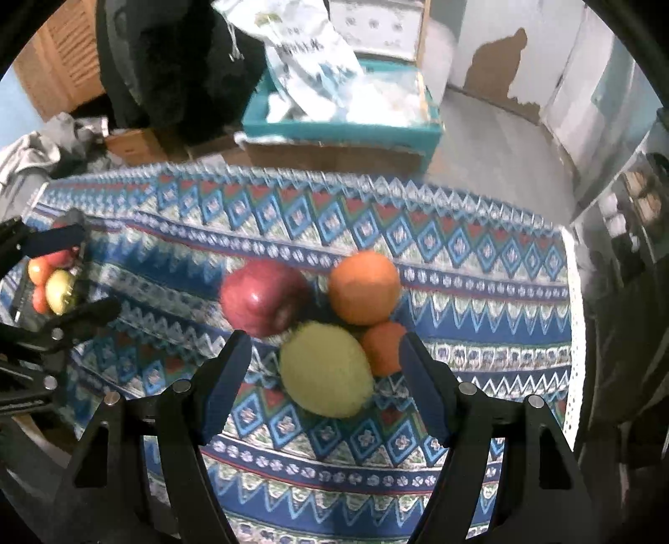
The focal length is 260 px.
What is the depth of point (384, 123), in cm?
36.1
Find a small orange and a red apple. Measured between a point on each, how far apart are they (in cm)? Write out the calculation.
Small orange: pixel (363, 289), depth ≈ 20.0 cm
Red apple: pixel (263, 297), depth ≈ 18.6 cm
Offset in the image plane ≈ 7.5 cm
Depth offset = 20.0 - 18.6 = 1.4 cm
Total distance = √(offset in the image plane² + depth offset²) = √(7.5² + 1.4²) = 7.6 cm
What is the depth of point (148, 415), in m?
0.060
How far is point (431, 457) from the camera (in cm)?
17.9
